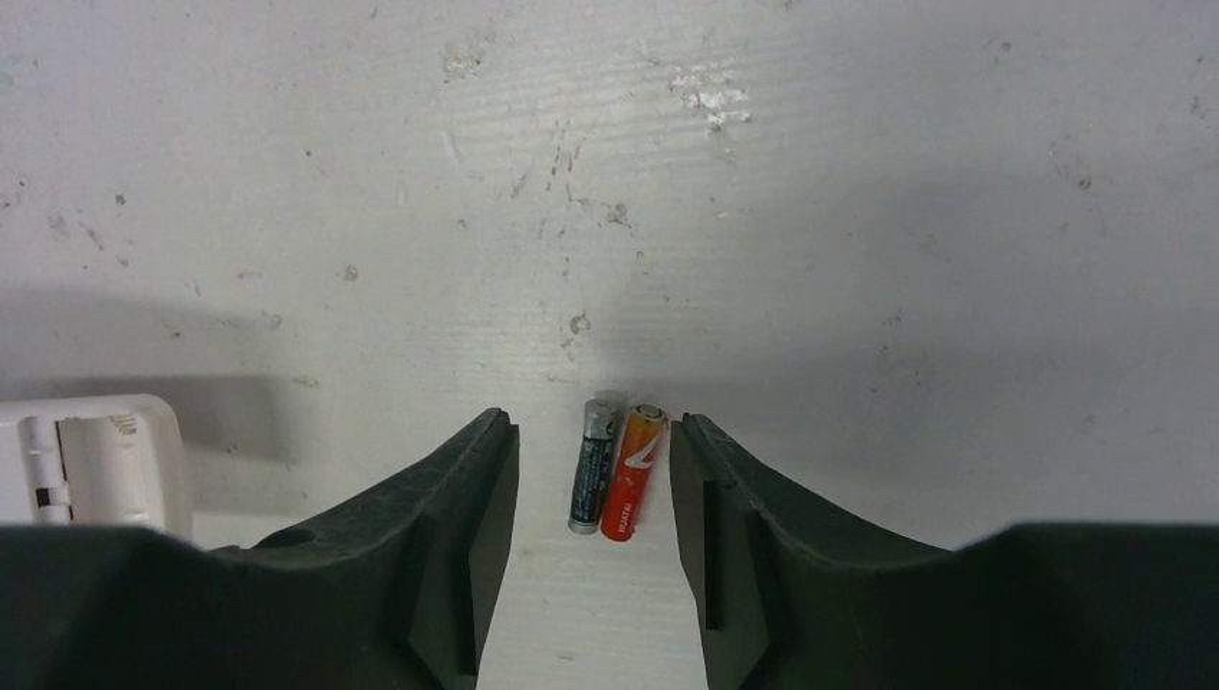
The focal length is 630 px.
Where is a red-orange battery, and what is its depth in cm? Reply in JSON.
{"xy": [646, 420], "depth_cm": 18.0}
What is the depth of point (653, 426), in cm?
18.0
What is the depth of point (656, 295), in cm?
17.7
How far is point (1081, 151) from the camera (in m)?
0.143
